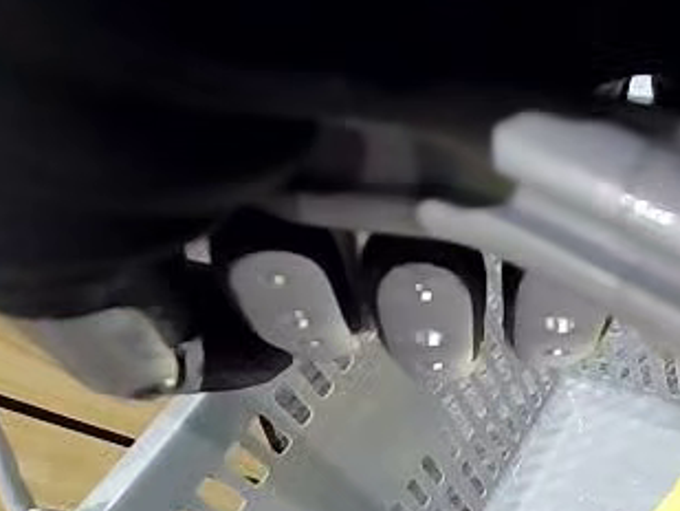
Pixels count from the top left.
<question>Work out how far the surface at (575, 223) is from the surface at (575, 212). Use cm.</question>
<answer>0.1 cm.</answer>
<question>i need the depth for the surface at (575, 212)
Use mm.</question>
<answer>60 mm.</answer>
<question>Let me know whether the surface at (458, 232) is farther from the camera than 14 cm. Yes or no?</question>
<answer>No.</answer>
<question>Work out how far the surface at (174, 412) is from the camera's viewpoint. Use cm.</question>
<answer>19.5 cm.</answer>
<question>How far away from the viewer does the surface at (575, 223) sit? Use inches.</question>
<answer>2.4 in.</answer>
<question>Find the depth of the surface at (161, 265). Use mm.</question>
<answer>81 mm.</answer>
